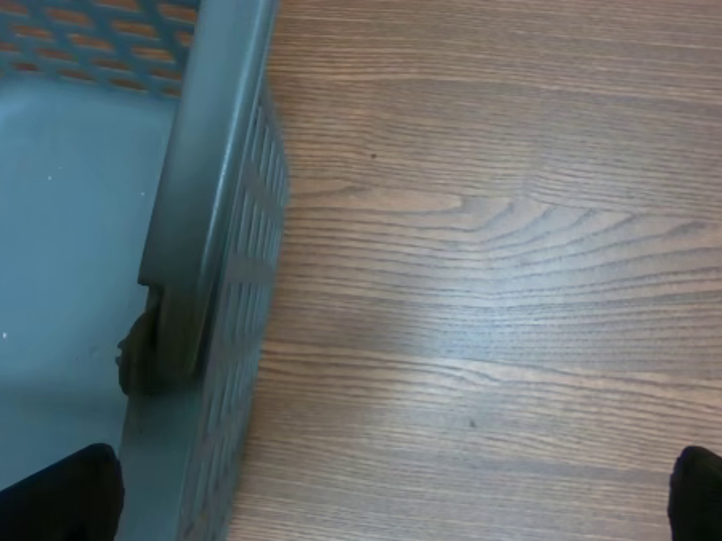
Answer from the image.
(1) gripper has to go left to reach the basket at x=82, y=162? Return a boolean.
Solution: True
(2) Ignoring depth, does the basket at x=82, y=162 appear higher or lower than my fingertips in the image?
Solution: Higher
